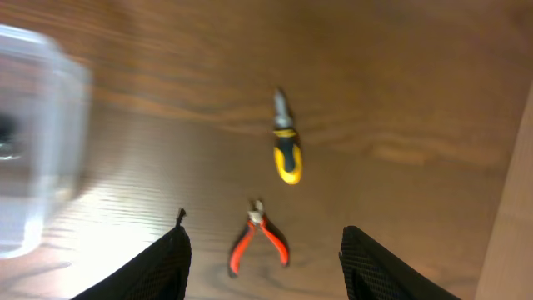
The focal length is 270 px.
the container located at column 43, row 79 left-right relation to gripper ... Left
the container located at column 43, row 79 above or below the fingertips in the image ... Above
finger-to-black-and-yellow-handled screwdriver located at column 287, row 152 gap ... 248mm
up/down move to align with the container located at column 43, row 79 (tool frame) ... Up: 18mm
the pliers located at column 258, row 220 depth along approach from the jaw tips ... 222mm
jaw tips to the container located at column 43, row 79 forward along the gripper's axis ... 225mm
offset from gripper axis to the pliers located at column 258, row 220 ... Left: 9mm, then down: 170mm
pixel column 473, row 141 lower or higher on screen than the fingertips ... Higher
